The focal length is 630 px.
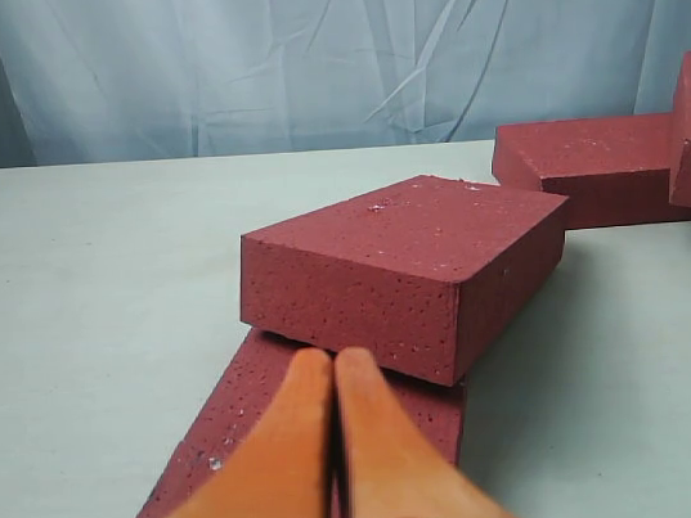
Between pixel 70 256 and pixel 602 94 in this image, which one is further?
pixel 602 94

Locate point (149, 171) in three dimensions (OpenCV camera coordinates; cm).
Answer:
(-20.7, -9.3, 66.2)

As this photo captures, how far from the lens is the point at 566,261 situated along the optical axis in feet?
1.653

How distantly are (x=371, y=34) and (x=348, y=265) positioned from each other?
17.58 inches

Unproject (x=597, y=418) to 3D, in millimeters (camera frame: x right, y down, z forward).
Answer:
(140, 89, 365)

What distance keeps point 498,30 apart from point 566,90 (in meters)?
0.109

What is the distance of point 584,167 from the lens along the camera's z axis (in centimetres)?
52.2

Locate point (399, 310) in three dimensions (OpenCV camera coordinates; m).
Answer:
(0.025, 0.024, 0.294)

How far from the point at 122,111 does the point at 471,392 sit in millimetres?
522

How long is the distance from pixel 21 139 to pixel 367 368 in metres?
0.739

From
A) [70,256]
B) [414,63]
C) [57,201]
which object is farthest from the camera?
[414,63]

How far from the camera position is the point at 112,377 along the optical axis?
0.397 m

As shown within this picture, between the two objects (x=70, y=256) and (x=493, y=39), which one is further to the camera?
(x=493, y=39)

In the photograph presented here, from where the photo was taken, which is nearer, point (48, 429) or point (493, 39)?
point (48, 429)

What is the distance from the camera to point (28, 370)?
1.318 feet

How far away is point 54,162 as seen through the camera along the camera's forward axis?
2.416ft

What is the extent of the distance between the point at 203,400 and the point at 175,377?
0.029 metres

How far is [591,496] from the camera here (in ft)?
1.058

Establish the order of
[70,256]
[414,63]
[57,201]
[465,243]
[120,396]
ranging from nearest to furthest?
[465,243] < [120,396] < [70,256] < [57,201] < [414,63]

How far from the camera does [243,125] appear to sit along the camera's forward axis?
720 mm

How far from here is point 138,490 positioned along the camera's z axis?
0.326 meters

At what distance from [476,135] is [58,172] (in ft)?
1.532

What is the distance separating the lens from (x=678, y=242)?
0.526m
